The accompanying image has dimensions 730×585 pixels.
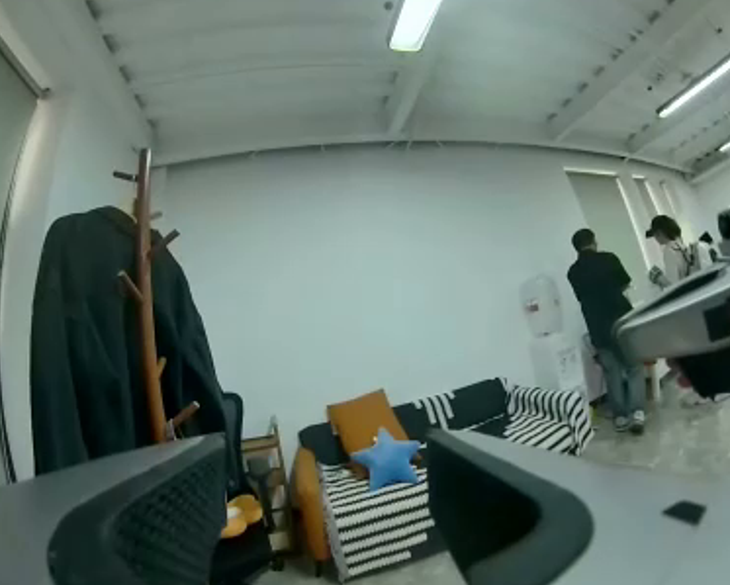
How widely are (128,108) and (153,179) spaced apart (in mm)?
642

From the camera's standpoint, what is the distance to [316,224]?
89.74 inches

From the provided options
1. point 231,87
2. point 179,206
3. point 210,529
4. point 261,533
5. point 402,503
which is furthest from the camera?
point 179,206

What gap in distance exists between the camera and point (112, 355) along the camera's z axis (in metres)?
0.449

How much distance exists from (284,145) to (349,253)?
41.30 inches

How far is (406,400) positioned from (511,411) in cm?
85.4

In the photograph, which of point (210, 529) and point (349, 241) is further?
point (349, 241)

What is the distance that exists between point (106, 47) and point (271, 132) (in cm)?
137.1

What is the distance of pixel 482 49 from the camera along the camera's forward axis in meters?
1.850

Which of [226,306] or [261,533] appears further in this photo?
[226,306]

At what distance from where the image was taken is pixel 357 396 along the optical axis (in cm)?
204.1

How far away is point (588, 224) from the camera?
3033 mm

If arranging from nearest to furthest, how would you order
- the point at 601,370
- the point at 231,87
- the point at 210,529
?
the point at 210,529, the point at 231,87, the point at 601,370

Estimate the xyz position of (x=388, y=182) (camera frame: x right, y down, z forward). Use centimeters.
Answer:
(21.8, -96.3, 251.3)

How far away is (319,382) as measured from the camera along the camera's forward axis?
2.026 m

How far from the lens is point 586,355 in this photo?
2.431 m

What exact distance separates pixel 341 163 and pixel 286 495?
258.4 cm

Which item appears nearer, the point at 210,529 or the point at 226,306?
the point at 210,529

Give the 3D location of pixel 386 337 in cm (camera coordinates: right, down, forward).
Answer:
(16.4, 33.9, 221.0)

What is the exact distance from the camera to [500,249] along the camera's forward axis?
262.3cm

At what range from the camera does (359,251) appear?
7.585 ft

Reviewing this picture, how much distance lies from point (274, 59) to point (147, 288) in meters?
1.889

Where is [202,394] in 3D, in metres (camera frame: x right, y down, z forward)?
(-0.423, 0.274, 0.688)
